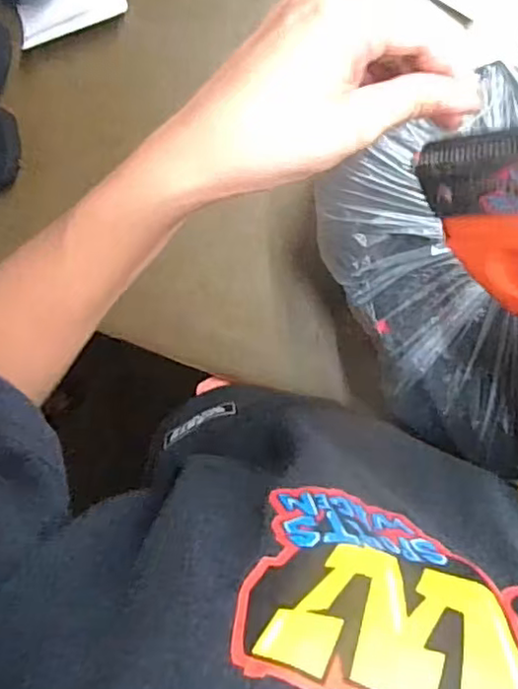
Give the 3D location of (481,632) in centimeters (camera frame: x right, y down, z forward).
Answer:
(7.8, 9.7, 23.5)

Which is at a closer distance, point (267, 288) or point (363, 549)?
point (363, 549)

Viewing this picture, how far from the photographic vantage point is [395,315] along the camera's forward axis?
1.567 feet

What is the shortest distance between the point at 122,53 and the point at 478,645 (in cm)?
60.1

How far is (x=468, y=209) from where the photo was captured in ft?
0.86

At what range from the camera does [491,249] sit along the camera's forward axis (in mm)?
276

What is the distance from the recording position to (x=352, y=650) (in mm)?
221

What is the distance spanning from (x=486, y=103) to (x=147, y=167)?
11.98 inches

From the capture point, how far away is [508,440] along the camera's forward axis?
479 millimetres

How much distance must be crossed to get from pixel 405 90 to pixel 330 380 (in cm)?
42.3

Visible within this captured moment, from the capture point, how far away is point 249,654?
21.8 cm

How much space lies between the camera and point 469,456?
0.49m

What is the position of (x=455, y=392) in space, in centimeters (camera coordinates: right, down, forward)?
(14.7, 3.3, 47.4)

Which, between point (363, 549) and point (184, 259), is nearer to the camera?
point (363, 549)

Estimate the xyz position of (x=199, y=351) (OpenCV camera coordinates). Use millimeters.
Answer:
(-56, 2, 631)

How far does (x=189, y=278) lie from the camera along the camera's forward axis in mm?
630

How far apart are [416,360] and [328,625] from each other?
280 millimetres

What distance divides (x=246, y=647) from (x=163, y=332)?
42.5 cm

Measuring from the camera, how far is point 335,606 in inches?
9.19

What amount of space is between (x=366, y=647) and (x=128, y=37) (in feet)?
1.95
